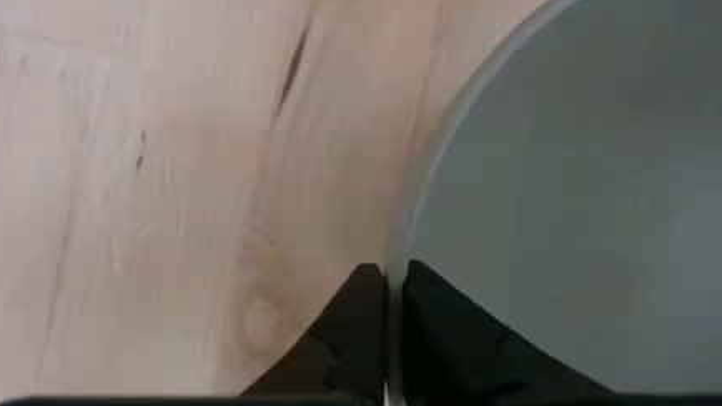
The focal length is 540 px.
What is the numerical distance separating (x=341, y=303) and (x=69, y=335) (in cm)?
10.5

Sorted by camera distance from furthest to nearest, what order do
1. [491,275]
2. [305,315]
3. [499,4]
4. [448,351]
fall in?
[499,4]
[305,315]
[491,275]
[448,351]

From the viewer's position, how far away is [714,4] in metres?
0.122

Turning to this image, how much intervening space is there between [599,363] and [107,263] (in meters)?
0.136

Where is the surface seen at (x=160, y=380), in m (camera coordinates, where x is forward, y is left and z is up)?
(0.157, 0.060, -0.053)

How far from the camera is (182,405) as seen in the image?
35 mm

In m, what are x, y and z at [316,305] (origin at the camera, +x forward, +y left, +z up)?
(0.173, 0.014, -0.033)

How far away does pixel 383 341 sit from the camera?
0.074 meters

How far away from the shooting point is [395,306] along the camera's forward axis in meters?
0.088

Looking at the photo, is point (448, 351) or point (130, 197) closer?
point (448, 351)

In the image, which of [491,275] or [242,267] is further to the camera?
[242,267]

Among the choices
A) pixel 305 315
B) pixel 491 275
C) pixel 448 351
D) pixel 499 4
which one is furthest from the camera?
pixel 499 4

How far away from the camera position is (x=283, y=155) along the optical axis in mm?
167

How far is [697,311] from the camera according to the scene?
146 millimetres

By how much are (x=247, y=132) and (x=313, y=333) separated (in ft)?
0.336

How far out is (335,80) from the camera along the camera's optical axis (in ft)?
0.564

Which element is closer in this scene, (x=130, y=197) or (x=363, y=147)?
(x=130, y=197)

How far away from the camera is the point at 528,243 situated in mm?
131

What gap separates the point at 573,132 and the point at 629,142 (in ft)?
0.055

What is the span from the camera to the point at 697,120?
136 millimetres

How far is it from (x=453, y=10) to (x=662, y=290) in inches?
4.26

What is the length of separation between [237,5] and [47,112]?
63mm

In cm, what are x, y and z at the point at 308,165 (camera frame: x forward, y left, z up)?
(17.0, 1.7, 1.2)
